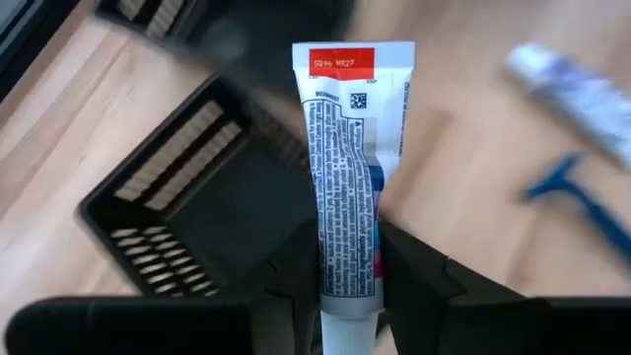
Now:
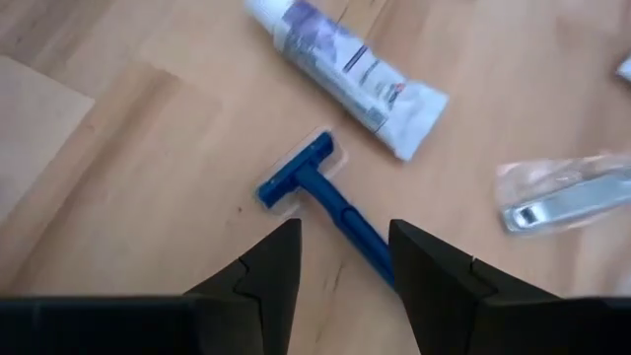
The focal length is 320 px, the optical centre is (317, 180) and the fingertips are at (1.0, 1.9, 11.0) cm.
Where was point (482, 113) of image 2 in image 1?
out of view
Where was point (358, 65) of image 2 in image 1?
[598, 103]
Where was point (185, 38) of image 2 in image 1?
[456, 87]
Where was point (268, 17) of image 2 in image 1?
[527, 71]
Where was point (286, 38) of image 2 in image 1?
[542, 87]
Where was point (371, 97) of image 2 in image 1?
[608, 125]
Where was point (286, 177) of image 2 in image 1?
[547, 184]
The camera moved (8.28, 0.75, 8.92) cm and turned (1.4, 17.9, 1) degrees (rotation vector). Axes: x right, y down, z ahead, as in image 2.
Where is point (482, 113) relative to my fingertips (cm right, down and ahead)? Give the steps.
Match in image 1: out of view, so can't triangulate
Depth by eye: about 16.6 cm
Right of the camera = (x - centre x) * depth / focal length = (482 - 317) * 16.6 / 320 = 8.6 cm
Down from the camera = (y - centre y) * depth / focal length = (113 - 180) * 16.6 / 320 = -3.5 cm
Offset = (right, down, depth) - fingertips = (8.6, -3.5, 16.6) - (1.0, 1.9, 11.0) = (7.6, -5.4, 5.6) cm
Is that point where the fingertips would close? no
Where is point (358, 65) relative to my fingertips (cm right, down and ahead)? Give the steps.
Match in image 1: (598, 103)
Lens distortion: small
Without the rotation = (598, 103) rotated by (-1.4, -17.9, -1) degrees = (454, 121)
Parallax in x = 454 - 358 = 96 px
Pixels from centre = 454 - 317 = 137 px
Depth = (focal length * move right - pixels from centre * move ahead) / parallax = (320 * 8.28 - 137 * 8.92) / 96 = (2649.6 - 1222.04) / 96 = 1427.56 / 96 = 14.9 cm
Right of the camera = (x - centre x) * depth / focal length = (358 - 317) * 14.9 / 320 = 1.9 cm
Down from the camera = (y - centre y) * depth / focal length = (65 - 180) * 14.9 / 320 = -5.4 cm
Offset = (right, down, depth) - fingertips = (1.9, -5.4, 14.9) - (1.0, 1.9, 11.0) = (0.9, -7.3, 3.9) cm
Is that point where the fingertips would close? no
